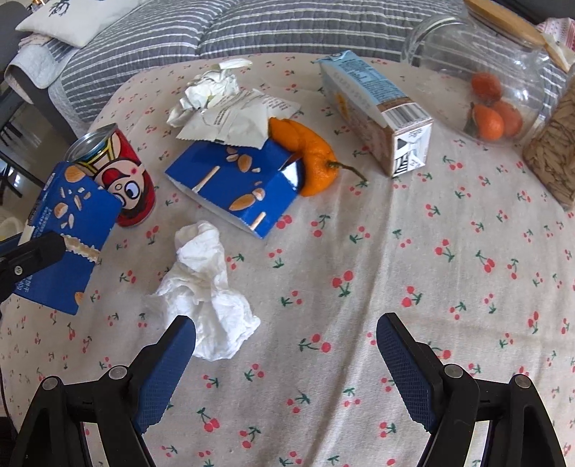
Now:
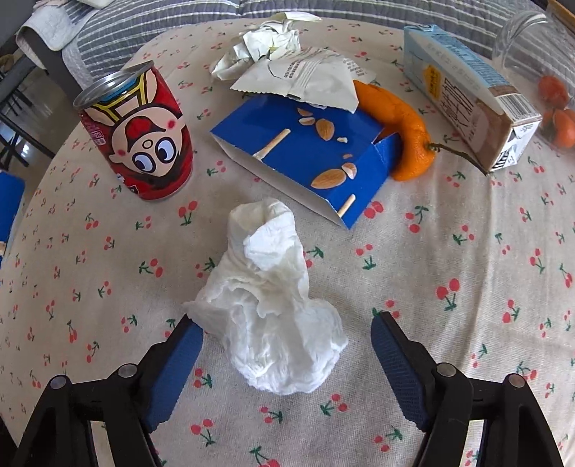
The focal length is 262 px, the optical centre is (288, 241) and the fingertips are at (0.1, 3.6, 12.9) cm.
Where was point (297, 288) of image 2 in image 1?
[214, 281]
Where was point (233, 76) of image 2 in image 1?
[181, 123]
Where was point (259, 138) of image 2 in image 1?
[198, 174]
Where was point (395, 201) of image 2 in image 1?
[303, 213]
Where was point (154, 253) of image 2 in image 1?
[129, 266]
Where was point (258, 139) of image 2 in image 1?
[197, 176]
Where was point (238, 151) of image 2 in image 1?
[183, 186]
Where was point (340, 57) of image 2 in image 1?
[262, 98]
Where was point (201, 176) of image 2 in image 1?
[162, 206]
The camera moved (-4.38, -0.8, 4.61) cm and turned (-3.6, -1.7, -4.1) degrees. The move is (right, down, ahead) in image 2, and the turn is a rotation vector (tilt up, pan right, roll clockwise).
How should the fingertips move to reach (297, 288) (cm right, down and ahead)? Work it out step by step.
Match in image 1: (214, 281)
Lens distortion: small
Without the rotation = (214, 281) rotated by (3.6, 1.7, 4.1) degrees = (221, 259)
Parallax in x = 221 - 297 = -76 px
Pixels from centre = 221 - 288 = -67 px
Depth = (focal length × move right - pixels from centre × move ahead) / parallax = (262 × (-4.38) - (-67) × 4.61) / (-76) = (-1147.56 - (-308.87)) / (-76) = -838.69 / (-76) = 11.0 cm
Right of the camera = (x - centre x) × depth / focal length = (297 - 288) × 11.0 / 262 = 0.4 cm
Down from the camera = (y - centre y) × depth / focal length = (288 - 241) × 11.0 / 262 = 2.0 cm
Offset = (right, down, depth) - fingertips = (0.4, 2.0, 11.0) - (0.1, 3.6, 12.9) = (0.3, -1.6, -1.9) cm
If I closed now, would that point be between the fingertips? no
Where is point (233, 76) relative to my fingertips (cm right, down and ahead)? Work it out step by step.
Match in image 1: (181, 123)
Lens distortion: too large to triangulate
Depth ≈ 16.5 cm
Right of the camera ≈ -4.1 cm
Down from the camera ≈ -12.3 cm
Offset = (right, down, depth) - fingertips = (-4.1, -12.3, 16.5) - (0.1, 3.6, 12.9) = (-4.2, -15.9, 3.6) cm
If I closed now, would that point be between the fingertips? no
